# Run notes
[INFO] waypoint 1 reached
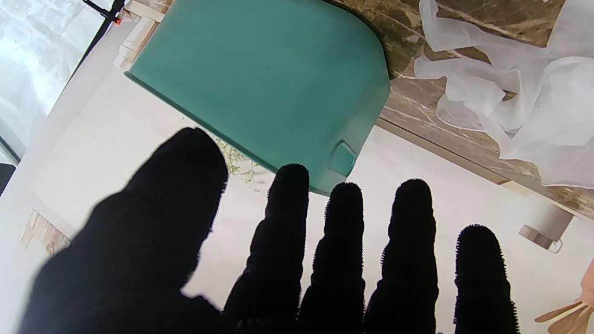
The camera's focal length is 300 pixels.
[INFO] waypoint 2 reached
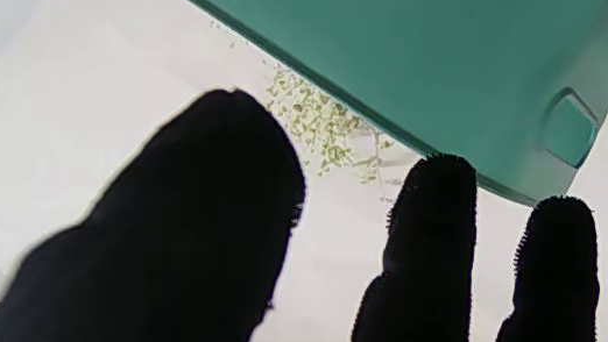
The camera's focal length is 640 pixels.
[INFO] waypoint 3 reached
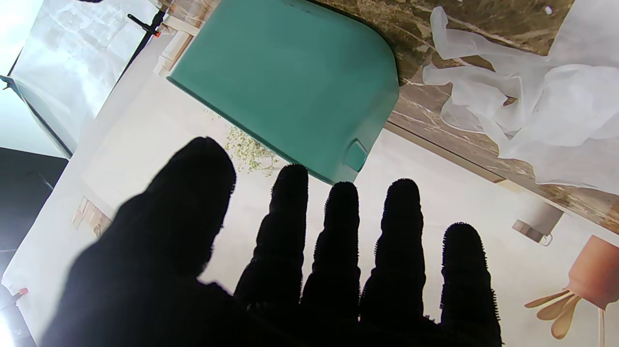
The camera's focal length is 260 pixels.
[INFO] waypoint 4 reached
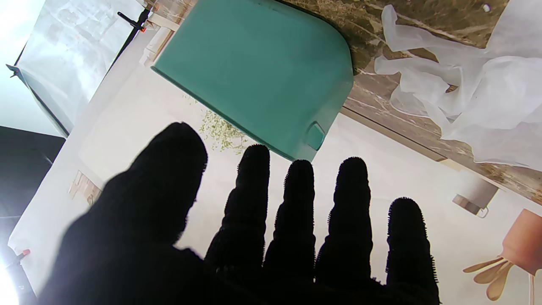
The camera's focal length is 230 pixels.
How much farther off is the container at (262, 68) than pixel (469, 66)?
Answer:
2.8 inches
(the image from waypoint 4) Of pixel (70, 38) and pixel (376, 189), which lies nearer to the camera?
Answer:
Pixel (376, 189)
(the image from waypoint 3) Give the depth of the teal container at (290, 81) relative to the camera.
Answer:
9.8 inches
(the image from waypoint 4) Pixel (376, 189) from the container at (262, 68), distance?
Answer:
16.1 inches
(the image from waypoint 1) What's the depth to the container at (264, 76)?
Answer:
9.9 inches
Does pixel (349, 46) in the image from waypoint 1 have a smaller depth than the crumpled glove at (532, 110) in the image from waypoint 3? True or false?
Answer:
False
